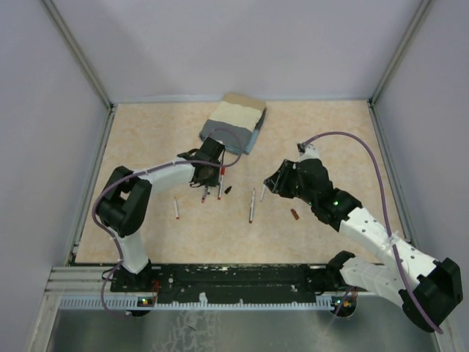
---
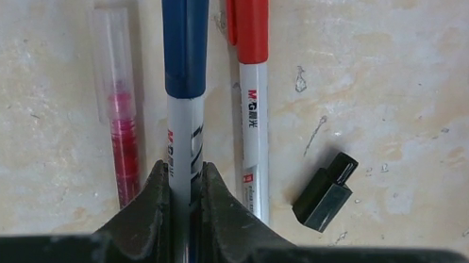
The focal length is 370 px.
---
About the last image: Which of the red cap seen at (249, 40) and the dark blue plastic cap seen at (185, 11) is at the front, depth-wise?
dark blue plastic cap
